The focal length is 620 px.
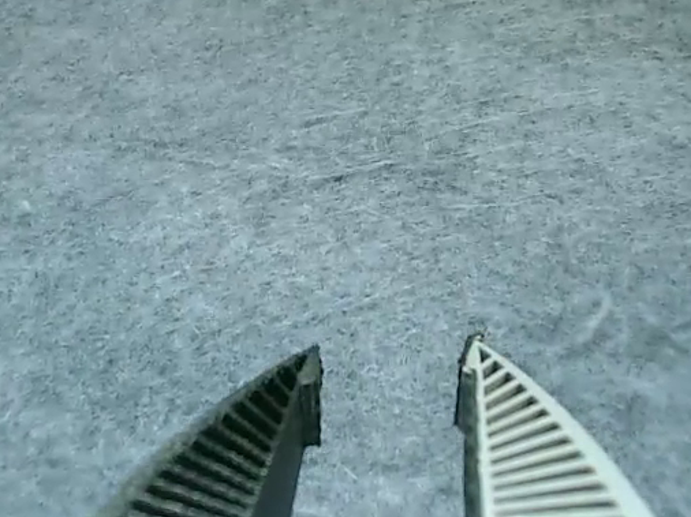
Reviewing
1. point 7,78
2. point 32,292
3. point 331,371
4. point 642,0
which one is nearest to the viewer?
point 331,371

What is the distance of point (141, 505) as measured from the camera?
0.086m

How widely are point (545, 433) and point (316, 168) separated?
13.6cm

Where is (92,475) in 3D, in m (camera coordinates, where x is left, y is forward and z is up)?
(0.071, 0.175, -0.061)

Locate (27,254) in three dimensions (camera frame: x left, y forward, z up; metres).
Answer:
(0.108, 0.212, 0.001)

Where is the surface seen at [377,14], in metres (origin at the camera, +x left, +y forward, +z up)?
(-0.013, 0.242, 0.095)

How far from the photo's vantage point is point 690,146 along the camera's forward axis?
0.198m

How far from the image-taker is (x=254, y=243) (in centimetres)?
20.2

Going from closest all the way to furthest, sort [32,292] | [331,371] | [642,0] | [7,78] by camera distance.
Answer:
[331,371] → [32,292] → [642,0] → [7,78]

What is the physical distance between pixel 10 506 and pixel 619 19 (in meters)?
0.255

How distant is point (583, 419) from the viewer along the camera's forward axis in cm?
16.4

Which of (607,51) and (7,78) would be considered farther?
(7,78)

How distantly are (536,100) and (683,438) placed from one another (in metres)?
0.118

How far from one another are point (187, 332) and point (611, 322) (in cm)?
12.6

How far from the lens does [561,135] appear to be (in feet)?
0.674

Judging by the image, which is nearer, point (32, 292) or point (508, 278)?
point (508, 278)

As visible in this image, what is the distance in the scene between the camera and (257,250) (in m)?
0.201

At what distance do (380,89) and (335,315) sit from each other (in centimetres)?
8.9

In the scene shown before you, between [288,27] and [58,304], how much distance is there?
0.134m

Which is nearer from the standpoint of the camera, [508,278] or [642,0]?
[508,278]

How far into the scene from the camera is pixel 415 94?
0.221m

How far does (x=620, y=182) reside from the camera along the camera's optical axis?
195 mm

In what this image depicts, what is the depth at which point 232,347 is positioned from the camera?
0.187m
